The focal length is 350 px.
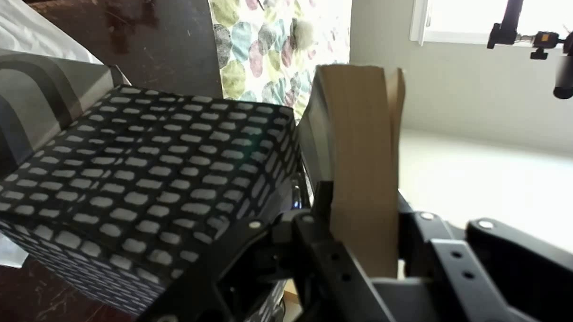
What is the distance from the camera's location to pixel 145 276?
138 millimetres

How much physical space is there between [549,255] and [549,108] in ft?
10.73

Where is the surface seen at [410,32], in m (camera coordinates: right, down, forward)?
(1.012, -1.053, 2.816)

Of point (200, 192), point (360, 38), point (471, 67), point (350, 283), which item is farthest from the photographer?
point (360, 38)

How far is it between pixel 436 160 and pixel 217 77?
2811 millimetres

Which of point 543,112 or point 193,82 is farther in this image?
point 543,112

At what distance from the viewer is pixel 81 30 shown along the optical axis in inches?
13.68

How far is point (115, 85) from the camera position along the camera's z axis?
24.6 cm

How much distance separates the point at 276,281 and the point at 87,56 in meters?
0.34

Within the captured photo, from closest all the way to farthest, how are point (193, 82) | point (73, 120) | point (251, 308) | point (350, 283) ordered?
1. point (350, 283)
2. point (251, 308)
3. point (73, 120)
4. point (193, 82)

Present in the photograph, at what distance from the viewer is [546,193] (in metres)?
2.55

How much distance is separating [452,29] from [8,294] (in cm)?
307.1

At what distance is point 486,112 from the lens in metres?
2.90

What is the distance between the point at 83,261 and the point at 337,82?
0.14 m

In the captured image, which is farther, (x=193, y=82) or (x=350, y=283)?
(x=193, y=82)

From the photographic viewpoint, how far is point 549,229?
2.31 meters

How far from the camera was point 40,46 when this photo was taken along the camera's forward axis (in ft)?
1.03

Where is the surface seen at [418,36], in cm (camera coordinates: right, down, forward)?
(106.8, -101.3, 279.2)

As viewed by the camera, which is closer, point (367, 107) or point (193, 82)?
point (367, 107)

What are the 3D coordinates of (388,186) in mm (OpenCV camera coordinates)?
(39, 10, 133)

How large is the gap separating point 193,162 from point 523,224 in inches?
109.98

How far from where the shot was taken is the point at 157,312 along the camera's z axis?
0.277 feet

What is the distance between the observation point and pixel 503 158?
290.1 cm
